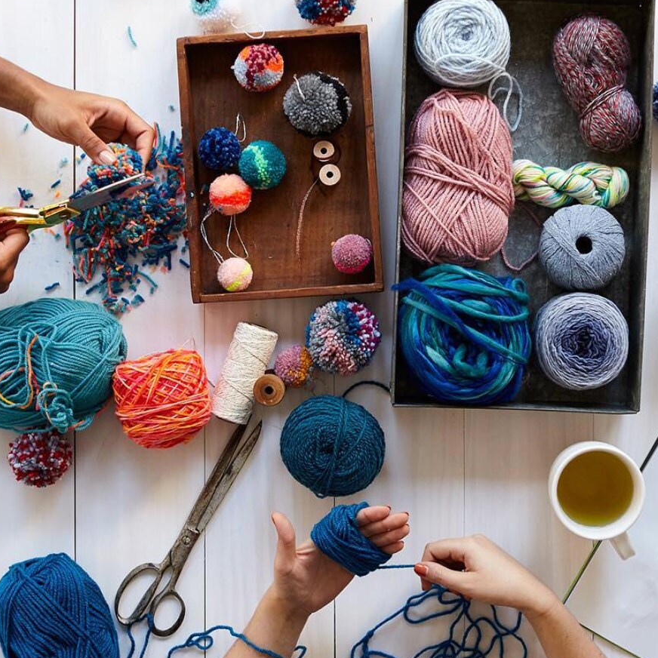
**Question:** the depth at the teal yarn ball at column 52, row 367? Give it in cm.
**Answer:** 112.1

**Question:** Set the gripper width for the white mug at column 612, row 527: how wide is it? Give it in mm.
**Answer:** 85

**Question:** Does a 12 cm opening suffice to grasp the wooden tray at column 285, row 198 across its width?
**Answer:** No

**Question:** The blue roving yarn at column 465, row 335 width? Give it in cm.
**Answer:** 12.5

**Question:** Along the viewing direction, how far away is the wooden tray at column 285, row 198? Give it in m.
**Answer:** 1.174

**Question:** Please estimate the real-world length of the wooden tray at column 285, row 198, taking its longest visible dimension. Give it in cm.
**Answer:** 24.9

